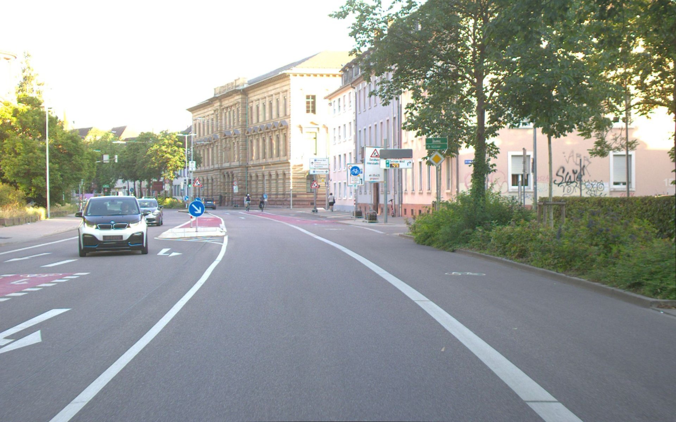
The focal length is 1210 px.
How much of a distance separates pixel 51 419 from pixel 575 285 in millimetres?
14627

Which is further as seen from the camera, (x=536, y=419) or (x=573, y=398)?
(x=573, y=398)

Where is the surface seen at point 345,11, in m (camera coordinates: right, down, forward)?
(0.27, -5.55, 34.49)

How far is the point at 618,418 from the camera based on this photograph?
27.2 ft

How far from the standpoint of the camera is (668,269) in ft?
58.3

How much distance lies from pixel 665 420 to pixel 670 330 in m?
5.82

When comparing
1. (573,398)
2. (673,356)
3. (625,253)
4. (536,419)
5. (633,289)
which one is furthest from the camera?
(625,253)

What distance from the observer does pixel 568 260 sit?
23.8 metres

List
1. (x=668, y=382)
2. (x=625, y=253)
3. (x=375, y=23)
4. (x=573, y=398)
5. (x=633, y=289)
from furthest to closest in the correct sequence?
1. (x=375, y=23)
2. (x=625, y=253)
3. (x=633, y=289)
4. (x=668, y=382)
5. (x=573, y=398)

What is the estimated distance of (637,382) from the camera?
33.1ft

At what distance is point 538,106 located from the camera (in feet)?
89.3

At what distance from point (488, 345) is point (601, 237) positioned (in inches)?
425

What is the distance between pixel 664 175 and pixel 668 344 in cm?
5443

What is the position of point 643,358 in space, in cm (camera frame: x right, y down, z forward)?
(295, 145, 1159)

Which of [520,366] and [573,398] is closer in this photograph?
[573,398]

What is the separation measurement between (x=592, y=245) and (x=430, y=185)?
52681 millimetres

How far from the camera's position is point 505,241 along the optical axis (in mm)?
30106

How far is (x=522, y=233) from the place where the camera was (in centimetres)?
2962

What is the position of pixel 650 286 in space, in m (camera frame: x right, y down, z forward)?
(4.80, 1.21, 18.42)

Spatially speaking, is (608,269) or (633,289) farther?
(608,269)

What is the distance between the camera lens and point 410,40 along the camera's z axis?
35.4 meters

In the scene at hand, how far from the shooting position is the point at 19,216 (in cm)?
6024

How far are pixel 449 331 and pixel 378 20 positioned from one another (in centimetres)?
2222
